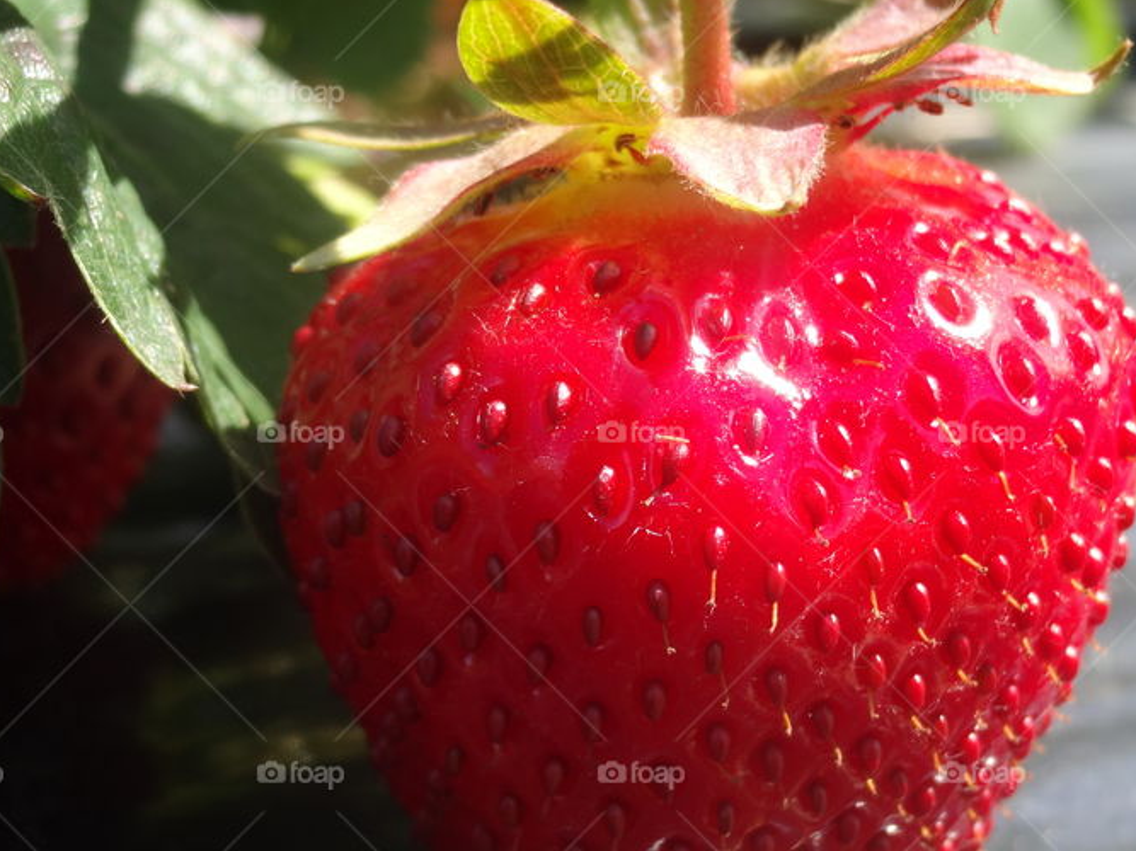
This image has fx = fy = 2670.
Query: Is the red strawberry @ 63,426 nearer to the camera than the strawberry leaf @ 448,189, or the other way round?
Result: the strawberry leaf
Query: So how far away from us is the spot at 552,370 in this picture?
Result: approximately 10.9 centimeters
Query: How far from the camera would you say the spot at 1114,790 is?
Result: approximately 14.4 centimeters
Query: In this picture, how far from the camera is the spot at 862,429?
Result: approximately 10.8 centimeters
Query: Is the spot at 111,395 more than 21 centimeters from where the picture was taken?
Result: nope
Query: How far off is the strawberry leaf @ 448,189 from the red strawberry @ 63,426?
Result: approximately 4.5 centimeters
